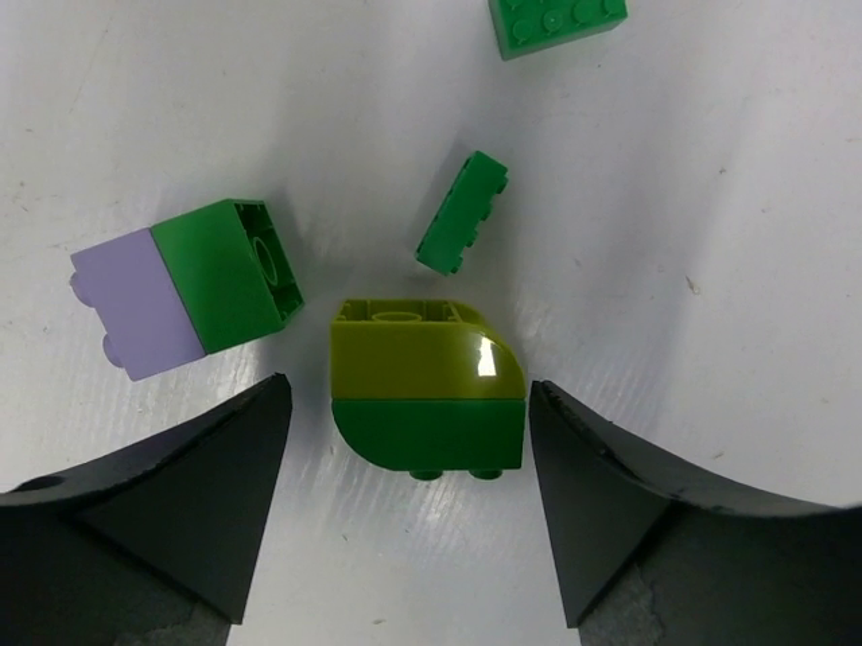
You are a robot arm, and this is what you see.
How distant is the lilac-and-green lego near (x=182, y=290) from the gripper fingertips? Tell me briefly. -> The fingertips are 64 millimetres from the lilac-and-green lego near (x=182, y=290).
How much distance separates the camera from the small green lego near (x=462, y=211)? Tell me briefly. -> It's about 135 millimetres away.
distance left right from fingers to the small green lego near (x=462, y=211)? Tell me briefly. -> 14 millimetres to the right to line up with the small green lego near (x=462, y=211).
